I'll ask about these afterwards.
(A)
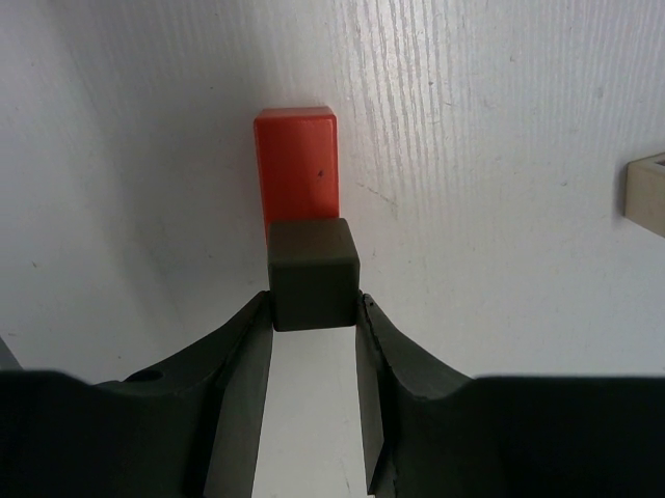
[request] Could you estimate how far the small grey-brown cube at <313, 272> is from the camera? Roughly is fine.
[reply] Roughly 129 millimeters from the viewpoint.
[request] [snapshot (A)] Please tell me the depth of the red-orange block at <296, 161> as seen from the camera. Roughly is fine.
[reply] It's about 149 millimeters away.
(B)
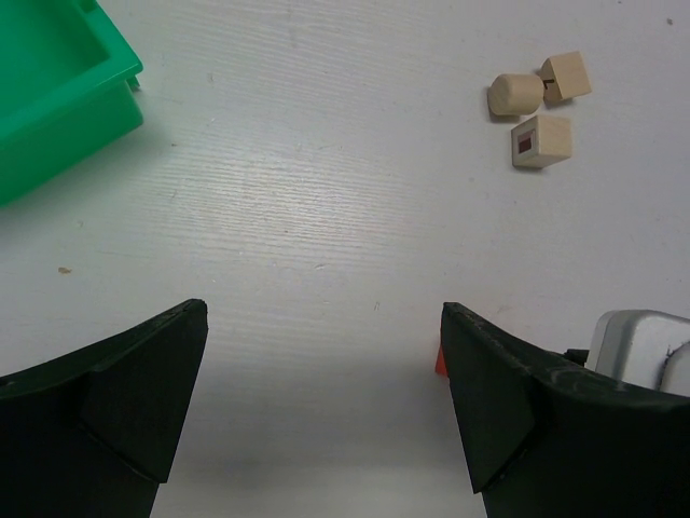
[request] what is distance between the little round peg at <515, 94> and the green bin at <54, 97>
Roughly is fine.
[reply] Around 285 millimeters.
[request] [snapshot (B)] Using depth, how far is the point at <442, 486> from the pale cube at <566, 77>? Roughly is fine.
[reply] The distance is about 322 millimeters.
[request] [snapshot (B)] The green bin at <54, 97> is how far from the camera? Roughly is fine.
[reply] Depth: 186 millimeters.
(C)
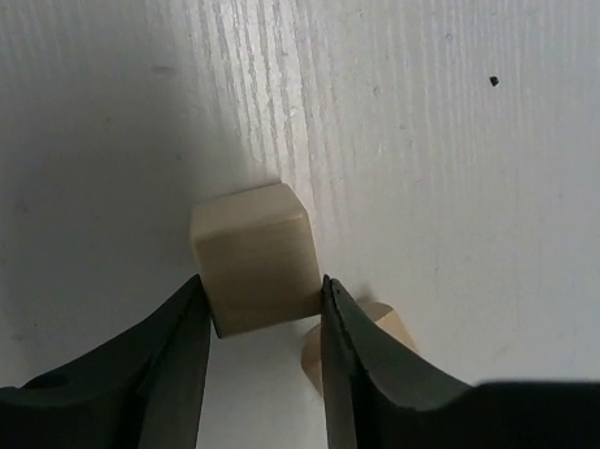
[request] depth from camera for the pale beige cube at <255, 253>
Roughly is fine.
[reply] The pale beige cube at <255, 253> sits about 126 millimeters away.
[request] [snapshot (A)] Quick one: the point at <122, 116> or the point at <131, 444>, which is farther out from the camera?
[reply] Farther: the point at <122, 116>
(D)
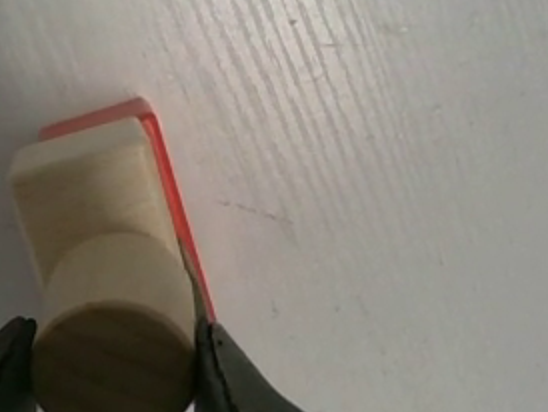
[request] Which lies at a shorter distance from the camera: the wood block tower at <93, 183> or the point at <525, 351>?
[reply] The wood block tower at <93, 183>.
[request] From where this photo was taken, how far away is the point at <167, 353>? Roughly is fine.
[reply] The point at <167, 353> sits about 126 millimeters away.
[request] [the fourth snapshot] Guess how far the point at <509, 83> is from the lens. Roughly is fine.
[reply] Roughly 229 millimeters from the viewpoint.
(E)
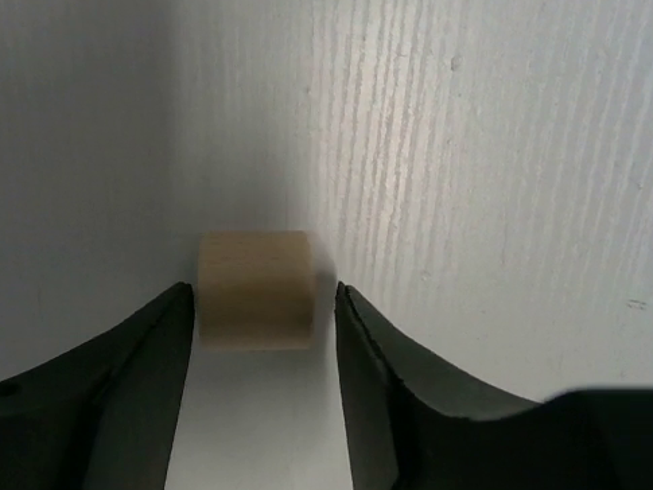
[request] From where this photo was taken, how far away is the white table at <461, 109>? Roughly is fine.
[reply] Somewhere near 147 millimeters.
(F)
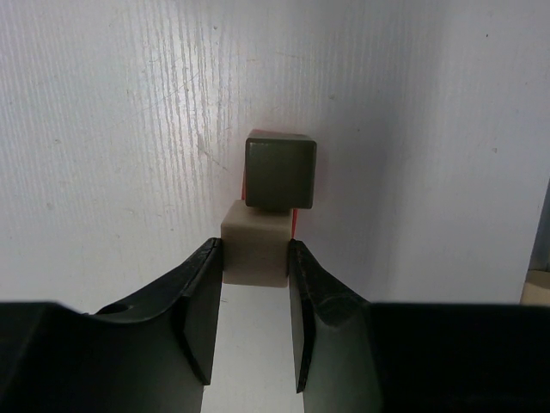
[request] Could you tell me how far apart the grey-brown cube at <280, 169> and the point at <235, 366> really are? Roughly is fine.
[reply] Straight line: 168 millimeters.
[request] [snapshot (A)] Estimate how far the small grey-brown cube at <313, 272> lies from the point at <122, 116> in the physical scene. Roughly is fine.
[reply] Straight line: 108 millimeters.
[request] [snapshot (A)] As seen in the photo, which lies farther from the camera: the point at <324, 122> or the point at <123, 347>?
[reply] The farther one is the point at <123, 347>.
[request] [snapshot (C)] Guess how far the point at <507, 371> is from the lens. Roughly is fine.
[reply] Roughly 199 millimeters from the viewpoint.
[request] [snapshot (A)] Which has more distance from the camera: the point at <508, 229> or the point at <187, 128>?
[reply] The point at <508, 229>, by depth.
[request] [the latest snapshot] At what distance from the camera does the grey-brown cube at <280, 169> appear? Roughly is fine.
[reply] Maybe 139 millimeters.
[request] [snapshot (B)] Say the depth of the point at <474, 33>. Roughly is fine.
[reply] Roughly 329 millimeters from the viewpoint.
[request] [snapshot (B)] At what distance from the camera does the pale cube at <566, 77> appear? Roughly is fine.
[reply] 325 millimeters.
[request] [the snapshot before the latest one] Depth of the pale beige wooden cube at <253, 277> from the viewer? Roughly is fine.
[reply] About 133 millimeters.
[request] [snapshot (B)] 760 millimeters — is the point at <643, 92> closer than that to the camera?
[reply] yes
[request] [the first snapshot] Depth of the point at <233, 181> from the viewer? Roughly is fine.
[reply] I'd estimate 181 millimeters.
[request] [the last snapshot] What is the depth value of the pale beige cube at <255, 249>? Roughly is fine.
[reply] Maybe 144 millimeters.
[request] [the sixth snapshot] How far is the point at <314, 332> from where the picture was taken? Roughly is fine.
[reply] About 74 millimeters.
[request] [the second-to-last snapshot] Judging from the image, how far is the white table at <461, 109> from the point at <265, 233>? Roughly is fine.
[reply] It comes to 64 millimeters.
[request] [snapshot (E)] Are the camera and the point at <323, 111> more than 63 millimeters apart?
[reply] yes
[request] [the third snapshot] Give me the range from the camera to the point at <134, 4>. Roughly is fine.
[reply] The point at <134, 4> sits about 133 millimeters away.
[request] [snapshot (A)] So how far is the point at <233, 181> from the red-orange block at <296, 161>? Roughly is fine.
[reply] That's roughly 45 millimeters.
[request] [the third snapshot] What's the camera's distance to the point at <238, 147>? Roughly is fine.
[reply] Estimated at 150 millimeters.
